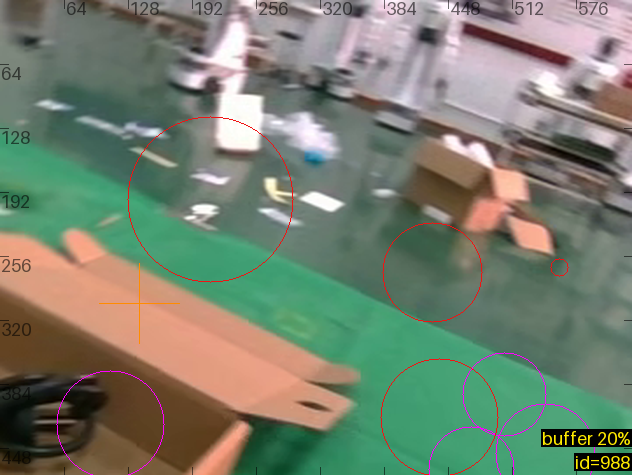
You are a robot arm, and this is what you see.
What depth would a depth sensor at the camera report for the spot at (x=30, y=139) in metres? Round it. 3.3 metres
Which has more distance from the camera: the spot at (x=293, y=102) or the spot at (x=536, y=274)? The spot at (x=293, y=102)
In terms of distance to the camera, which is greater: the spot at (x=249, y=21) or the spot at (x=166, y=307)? The spot at (x=249, y=21)
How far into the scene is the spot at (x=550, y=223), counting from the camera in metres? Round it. 5.5 metres
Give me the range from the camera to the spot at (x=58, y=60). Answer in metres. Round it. 5.2 metres
